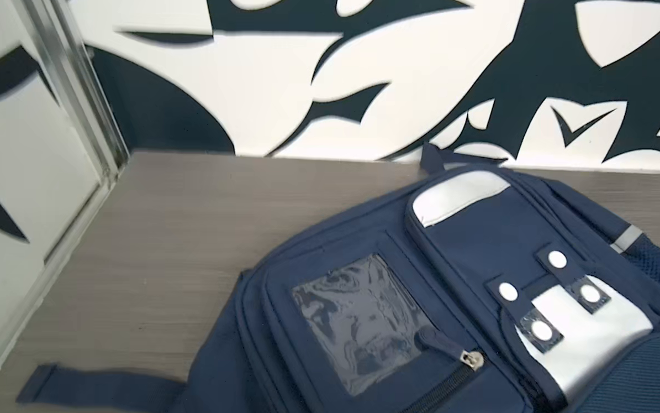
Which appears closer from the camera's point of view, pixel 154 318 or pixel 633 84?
pixel 154 318

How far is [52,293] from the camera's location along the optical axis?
1.094ft

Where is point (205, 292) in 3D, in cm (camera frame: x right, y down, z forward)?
(-11.0, 7.2, 33.1)

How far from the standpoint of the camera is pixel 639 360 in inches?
8.55

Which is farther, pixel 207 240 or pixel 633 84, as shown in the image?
pixel 633 84

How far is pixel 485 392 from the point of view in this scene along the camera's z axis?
0.207m

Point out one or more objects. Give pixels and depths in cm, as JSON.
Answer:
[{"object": "student bag", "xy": [500, 383], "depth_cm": 21.2}]

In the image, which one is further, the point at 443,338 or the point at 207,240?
the point at 207,240

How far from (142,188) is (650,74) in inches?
24.62

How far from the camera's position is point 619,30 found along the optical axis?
427 mm

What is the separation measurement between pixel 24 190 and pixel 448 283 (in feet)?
1.338

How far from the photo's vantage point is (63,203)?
0.424 m

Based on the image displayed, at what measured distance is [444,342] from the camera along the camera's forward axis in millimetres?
229

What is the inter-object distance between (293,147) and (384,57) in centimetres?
16.1

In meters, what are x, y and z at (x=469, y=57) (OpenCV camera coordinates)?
(0.168, -0.165, 0.453)

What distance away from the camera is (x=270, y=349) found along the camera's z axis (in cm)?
22.3

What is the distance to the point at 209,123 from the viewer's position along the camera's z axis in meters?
0.511

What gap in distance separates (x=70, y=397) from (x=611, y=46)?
0.623 metres
